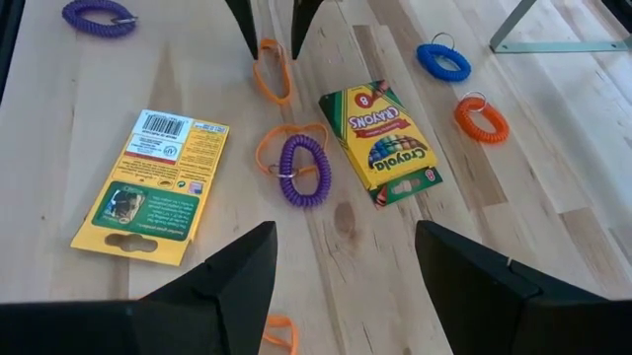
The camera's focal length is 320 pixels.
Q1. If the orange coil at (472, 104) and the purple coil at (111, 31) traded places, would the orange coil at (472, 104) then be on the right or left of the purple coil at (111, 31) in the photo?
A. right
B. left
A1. B. left

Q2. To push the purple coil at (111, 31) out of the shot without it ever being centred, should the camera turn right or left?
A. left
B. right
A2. B. right

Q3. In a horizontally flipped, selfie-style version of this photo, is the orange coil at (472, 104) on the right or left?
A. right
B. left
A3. B. left

